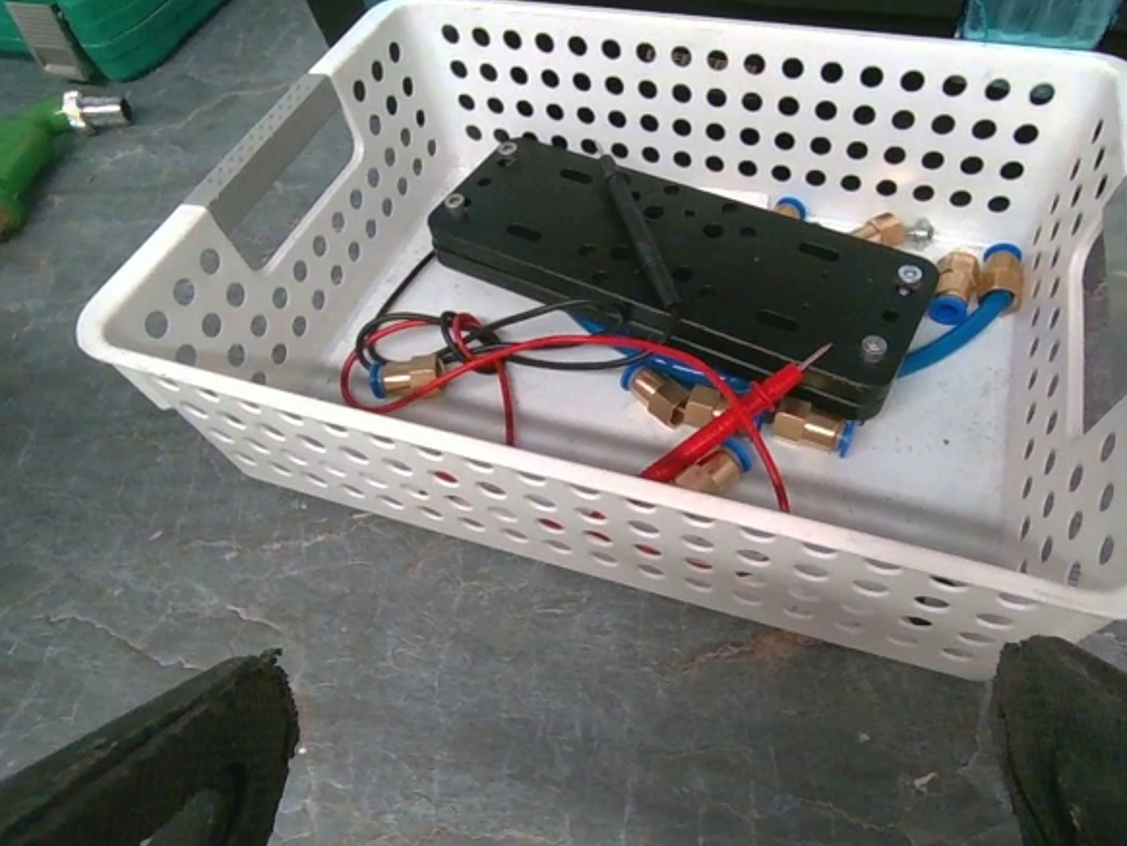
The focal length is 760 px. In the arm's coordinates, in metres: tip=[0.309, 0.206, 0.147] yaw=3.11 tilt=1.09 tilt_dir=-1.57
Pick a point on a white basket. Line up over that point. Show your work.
White basket: pixel (982, 523)
Where the gripper would land: (653, 836)
Offset right in the picture ≈ 0.111 m
Offset up in the picture ≈ 0.092 m
Picture right, in the arm's axes = (cos(yaw), sin(yaw)) = (cos(3.11), sin(3.11)) = (-1.000, 0.032)
Picture up, in the arm's axes = (-sin(yaw), cos(yaw)) = (-0.032, -1.000)
Move = offset right * picture right + offset up * picture up = 0.111 * (-1.000, 0.032) + 0.092 * (-0.032, -1.000) = (-0.114, -0.088) m
Target = tip + move = (0.309, 0.206) + (-0.114, -0.088) = (0.195, 0.118) m
Distance to move = sqrt((-0.114)^2 + (-0.088)^2) = 0.144 m
Lined up before the move (within 0.02 m)? 0.144 >= 0.02, so no
